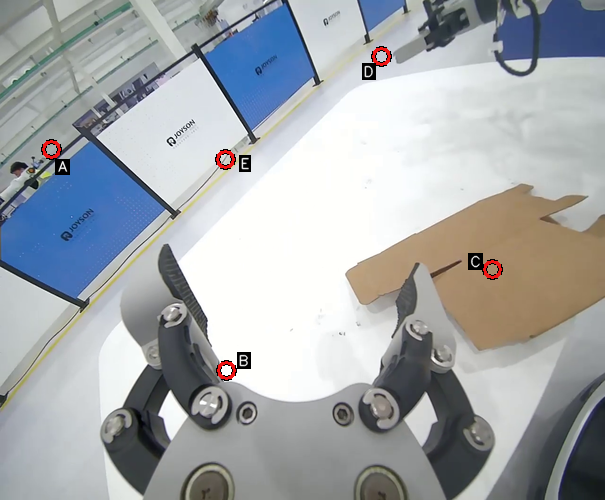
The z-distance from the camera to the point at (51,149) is 4.36 m.
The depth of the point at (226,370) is 0.29 m.
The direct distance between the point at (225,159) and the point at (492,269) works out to 3.10 m.
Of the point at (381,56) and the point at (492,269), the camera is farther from the point at (381,56).
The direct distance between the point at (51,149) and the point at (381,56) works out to 6.46 m.
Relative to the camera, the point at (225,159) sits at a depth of 2.84 m.
